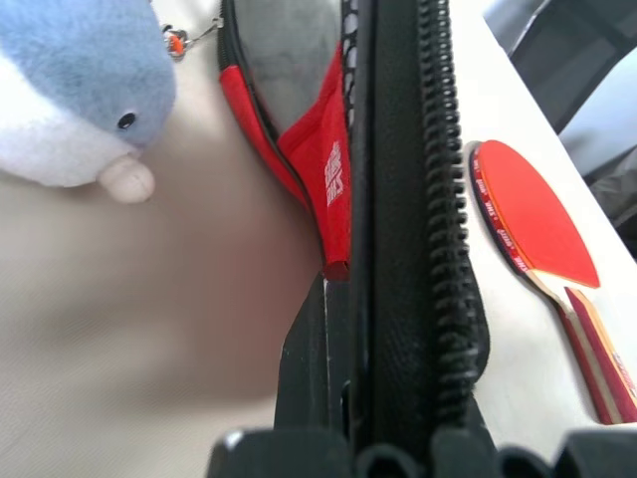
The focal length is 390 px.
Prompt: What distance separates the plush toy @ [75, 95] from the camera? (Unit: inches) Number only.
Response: 4.2

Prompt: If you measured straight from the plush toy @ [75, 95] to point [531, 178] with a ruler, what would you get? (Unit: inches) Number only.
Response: 14.7

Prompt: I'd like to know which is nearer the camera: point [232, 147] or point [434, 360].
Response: point [434, 360]

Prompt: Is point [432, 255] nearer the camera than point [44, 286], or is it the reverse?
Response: point [432, 255]

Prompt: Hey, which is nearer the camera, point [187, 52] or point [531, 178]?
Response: point [187, 52]

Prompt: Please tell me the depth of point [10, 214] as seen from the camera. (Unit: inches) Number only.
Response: 5.0

